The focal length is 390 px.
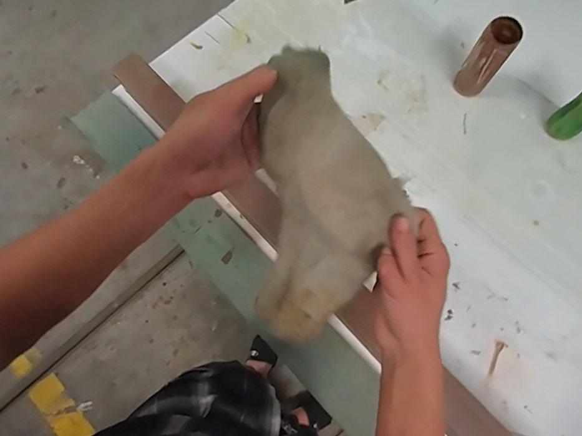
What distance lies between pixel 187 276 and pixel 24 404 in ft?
2.262

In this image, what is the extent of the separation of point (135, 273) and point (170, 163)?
126.3 centimetres

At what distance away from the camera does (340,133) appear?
306 millimetres

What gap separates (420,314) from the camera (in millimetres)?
308

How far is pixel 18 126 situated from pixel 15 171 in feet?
0.641

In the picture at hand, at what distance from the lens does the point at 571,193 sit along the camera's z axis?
754mm

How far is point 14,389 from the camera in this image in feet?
4.431

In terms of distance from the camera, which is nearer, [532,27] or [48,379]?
[532,27]

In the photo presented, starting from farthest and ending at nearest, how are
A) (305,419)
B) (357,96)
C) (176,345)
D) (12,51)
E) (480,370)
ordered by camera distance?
(12,51)
(176,345)
(305,419)
(357,96)
(480,370)

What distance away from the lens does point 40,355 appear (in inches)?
54.34

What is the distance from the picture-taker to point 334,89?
2.621 ft

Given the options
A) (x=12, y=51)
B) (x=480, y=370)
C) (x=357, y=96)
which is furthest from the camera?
(x=12, y=51)

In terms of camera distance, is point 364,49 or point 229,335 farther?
point 229,335

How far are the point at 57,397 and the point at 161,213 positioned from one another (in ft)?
4.511

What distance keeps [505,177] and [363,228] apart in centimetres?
54.9

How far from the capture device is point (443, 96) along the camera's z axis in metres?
0.806

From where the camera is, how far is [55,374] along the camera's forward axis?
4.520 ft

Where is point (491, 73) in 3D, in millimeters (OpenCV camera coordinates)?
(377, -272, 723)

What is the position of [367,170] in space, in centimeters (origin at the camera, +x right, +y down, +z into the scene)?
(6.2, -3.8, 31.0)

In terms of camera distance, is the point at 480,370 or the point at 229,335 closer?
the point at 480,370

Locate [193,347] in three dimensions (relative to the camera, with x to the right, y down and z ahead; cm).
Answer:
(-35.5, 47.3, 140.8)

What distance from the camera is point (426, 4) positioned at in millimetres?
870

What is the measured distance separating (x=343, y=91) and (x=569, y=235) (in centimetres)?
51.2
